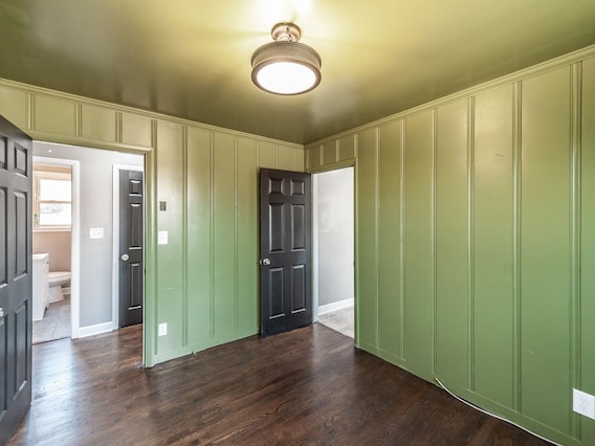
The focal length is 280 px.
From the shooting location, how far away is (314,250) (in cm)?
387

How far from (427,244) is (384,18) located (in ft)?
5.77

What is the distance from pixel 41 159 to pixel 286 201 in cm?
285

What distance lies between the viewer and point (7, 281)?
1733 mm

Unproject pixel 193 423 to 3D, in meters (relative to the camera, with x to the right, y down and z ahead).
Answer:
(-0.73, 1.40, 1.94)

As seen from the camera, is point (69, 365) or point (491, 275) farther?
point (69, 365)

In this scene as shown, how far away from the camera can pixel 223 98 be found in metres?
2.38

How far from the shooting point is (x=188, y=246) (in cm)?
293

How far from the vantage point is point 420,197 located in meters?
2.52

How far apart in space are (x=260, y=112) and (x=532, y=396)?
120 inches

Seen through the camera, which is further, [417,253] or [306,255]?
[306,255]

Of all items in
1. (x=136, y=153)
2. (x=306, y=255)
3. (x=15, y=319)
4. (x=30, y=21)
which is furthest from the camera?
(x=306, y=255)

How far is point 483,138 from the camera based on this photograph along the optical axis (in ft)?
6.99

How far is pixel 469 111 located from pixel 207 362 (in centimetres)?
323

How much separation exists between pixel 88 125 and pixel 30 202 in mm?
777

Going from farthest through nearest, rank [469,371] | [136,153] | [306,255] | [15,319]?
[306,255]
[136,153]
[469,371]
[15,319]

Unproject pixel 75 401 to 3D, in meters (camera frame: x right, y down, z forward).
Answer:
(-1.71, 1.38, 2.15)

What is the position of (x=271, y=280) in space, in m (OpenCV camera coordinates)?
(-0.32, 0.70, 3.44)

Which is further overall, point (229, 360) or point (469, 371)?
point (229, 360)

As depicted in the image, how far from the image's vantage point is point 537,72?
1.86 m

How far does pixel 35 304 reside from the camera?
381 centimetres

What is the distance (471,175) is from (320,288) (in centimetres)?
263

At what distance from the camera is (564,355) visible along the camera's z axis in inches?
70.1
